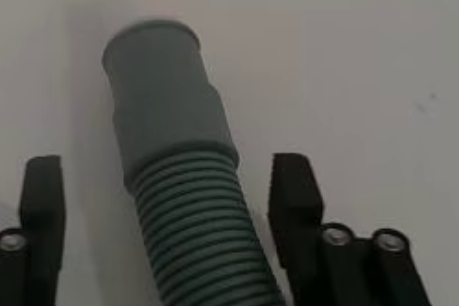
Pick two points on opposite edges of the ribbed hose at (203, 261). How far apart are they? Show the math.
Actual span ≈ 2.3 cm
Endpoints: (155, 280), (258, 240)
Apparent span = √((258 − 155)² + (280 − 240)²) = 110 px
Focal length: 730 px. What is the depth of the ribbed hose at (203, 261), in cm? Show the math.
Depth = focal length × actual span / apparent span = 730 × 2.3 / 110 = 15.3 cm
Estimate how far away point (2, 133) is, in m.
0.180
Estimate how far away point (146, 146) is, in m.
0.158
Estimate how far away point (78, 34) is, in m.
0.200
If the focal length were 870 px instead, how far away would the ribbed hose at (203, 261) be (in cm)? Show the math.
Depth = focal length × actual span / apparent span = 870 × 2.3 / 110 = 18.2 cm
